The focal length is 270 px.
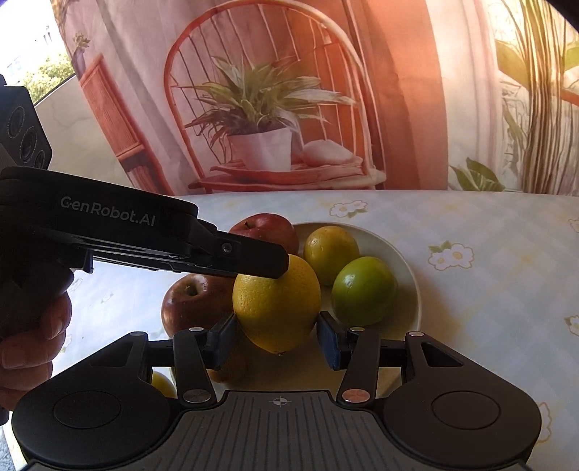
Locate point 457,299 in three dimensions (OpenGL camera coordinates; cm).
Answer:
(14.3, -3.7, -17.7)

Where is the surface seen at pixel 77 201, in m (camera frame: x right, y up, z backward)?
(-0.064, 0.016, -0.070)

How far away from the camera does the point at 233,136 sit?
497 mm

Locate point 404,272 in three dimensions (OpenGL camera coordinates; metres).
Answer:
(0.093, -0.014, -0.182)

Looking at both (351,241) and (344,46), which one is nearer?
(351,241)

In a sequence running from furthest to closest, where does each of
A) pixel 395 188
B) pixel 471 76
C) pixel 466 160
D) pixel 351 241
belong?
pixel 395 188 > pixel 466 160 > pixel 471 76 > pixel 351 241

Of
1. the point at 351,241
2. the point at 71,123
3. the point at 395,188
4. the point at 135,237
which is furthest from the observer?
the point at 71,123

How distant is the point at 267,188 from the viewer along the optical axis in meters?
0.55

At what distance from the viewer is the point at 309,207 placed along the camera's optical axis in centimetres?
34.4

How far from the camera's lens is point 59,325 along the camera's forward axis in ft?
0.34

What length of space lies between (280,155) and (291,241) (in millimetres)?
300

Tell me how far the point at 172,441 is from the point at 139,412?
0.038ft

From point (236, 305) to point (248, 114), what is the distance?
0.41 meters

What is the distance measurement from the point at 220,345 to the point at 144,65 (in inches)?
24.08

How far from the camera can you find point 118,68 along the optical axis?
0.45 m

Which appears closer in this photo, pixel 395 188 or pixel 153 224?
pixel 153 224

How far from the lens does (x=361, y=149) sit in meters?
0.41

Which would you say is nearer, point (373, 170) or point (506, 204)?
point (506, 204)

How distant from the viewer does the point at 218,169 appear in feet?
1.93

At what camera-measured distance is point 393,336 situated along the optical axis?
16.4 cm

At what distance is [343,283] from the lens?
0.18m

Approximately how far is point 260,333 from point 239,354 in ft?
0.20

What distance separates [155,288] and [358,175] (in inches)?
14.39
